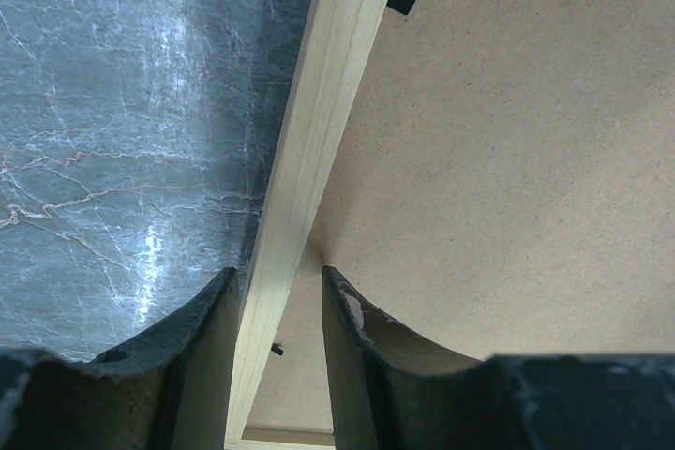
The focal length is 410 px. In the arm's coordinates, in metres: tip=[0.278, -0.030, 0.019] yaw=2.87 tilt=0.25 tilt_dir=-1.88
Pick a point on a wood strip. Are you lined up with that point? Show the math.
Wood strip: pixel (342, 25)
Going straight down, the gripper lands at: (278, 276)
Offset right in the image ~ 0.016 m
Offset up in the image ~ 0.084 m
Image right, in the arm's axes = (cos(yaw), sin(yaw)) = (cos(2.87), sin(2.87)) = (-0.963, 0.268)
Image up, in the arm's axes = (-sin(yaw), cos(yaw)) = (-0.268, -0.963)
Move = offset right * image right + offset up * image up = 0.016 * (-0.963, 0.268) + 0.084 * (-0.268, -0.963) = (-0.038, -0.077) m
New position = tip + move = (0.278, -0.030) + (-0.038, -0.077) = (0.240, -0.107) m
Length of the move = sqrt((-0.038)**2 + (-0.077)**2) = 0.086 m
Lined up (within 0.02 m)? 0.086 >= 0.02, so no
